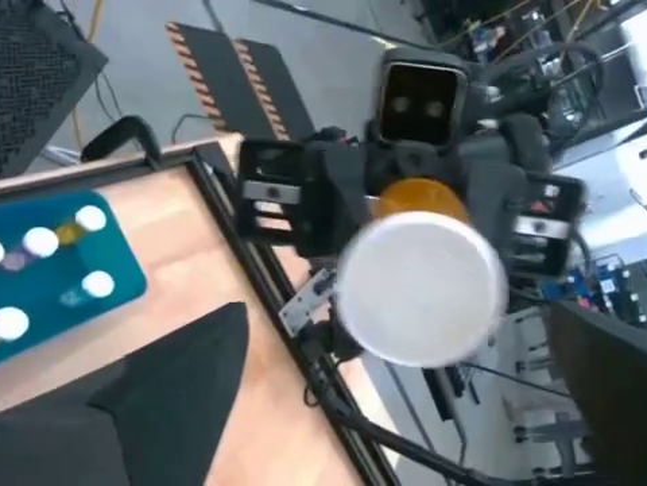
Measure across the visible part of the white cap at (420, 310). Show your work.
Real size ≈ 4.3 cm
Edge pixels: (420, 212), (420, 367)
Size in the image = 367 − 212 = 155 px
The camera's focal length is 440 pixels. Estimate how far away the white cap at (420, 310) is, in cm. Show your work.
Depth = focal length × real size / size in the image = 440 × 4.3 / 155 = 12.2 cm
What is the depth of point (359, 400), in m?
0.861
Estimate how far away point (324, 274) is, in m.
0.876
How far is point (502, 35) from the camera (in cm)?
488.1
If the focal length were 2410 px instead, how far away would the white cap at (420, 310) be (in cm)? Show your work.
Depth = focal length × real size / size in the image = 2410 × 4.3 / 155 = 66.9 cm
